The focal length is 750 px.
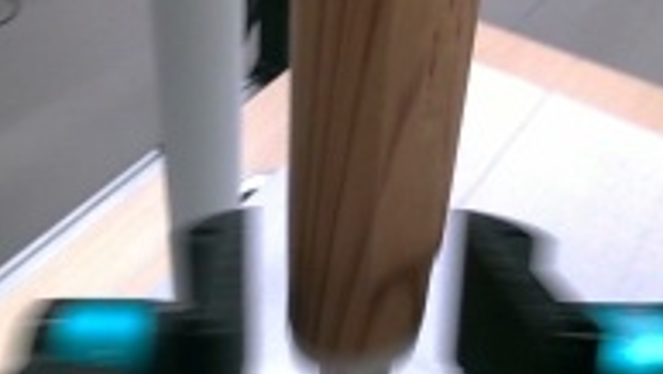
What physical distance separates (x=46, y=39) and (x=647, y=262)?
5.411ft

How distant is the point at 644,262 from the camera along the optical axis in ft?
1.791

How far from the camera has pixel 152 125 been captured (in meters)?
1.631

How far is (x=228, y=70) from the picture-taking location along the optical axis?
0.513 feet

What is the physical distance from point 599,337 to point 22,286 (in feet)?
1.566

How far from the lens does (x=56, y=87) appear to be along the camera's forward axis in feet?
5.588

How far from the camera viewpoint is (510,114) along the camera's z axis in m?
0.662

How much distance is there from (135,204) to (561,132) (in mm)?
360

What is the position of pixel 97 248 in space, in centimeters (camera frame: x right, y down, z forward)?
(-16.6, 4.4, 51.6)

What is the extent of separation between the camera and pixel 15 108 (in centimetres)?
163.5

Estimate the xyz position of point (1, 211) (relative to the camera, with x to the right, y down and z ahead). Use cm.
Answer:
(-64.3, 4.7, 140.9)

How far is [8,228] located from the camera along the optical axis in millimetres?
1377

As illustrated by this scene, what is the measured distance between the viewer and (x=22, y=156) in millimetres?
1527

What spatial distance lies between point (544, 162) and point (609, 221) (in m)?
0.073

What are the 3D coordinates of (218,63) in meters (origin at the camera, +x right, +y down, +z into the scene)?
(-0.023, -0.025, 0.153)

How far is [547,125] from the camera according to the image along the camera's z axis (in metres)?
0.656

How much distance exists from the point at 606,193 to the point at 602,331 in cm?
55.2
